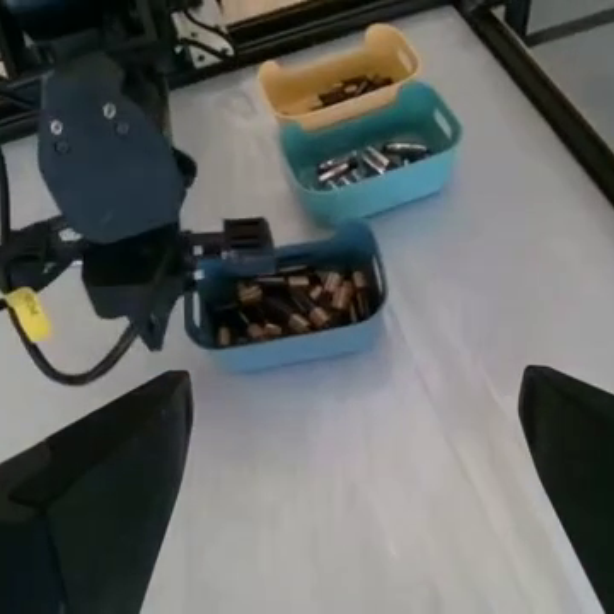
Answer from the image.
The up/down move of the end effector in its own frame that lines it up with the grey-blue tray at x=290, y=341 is 4 in down.
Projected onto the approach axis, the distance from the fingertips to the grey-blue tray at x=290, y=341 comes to 11 in.
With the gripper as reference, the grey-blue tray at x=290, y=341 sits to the left.
